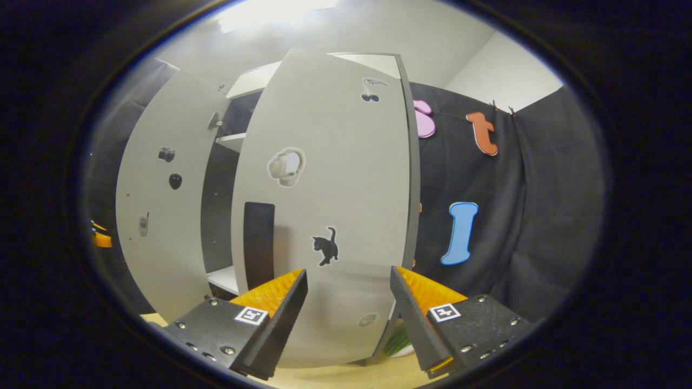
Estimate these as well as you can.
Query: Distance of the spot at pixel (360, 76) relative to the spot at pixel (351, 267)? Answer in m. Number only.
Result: 0.387
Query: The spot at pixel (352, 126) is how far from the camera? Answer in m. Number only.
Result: 0.248
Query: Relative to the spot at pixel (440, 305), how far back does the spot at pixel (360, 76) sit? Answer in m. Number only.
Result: 0.179
